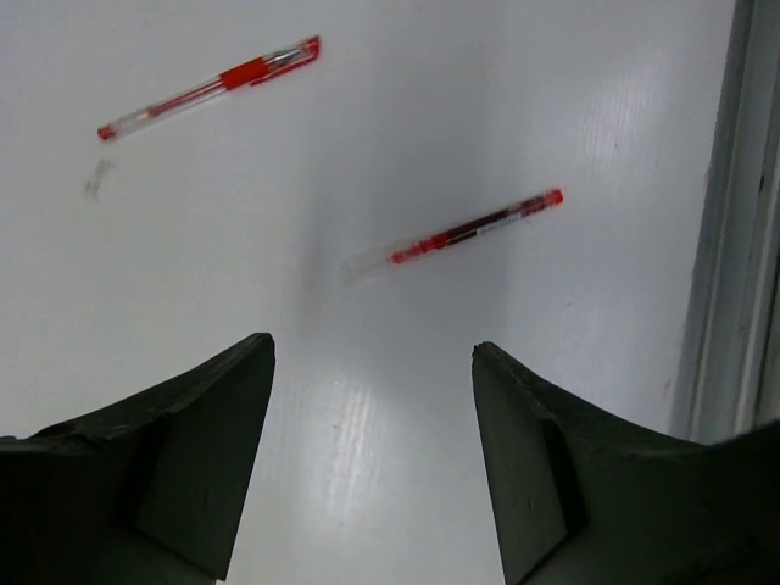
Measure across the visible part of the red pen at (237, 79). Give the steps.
Real span ~ 14.9 cm
Edge pixels: (100, 137), (320, 45)
Apparent span = sqrt((320 - 100)**2 + (137 - 45)**2) = 238 px
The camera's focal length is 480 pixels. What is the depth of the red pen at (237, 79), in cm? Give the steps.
Depth = focal length * real span / apparent span = 480 * 14.9 / 238 = 30.1 cm
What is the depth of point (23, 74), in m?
0.30
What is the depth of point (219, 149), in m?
0.30
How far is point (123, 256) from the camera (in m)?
0.30
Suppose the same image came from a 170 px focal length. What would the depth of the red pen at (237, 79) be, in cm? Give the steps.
Depth = focal length * real span / apparent span = 170 * 14.9 / 238 = 10.6 cm
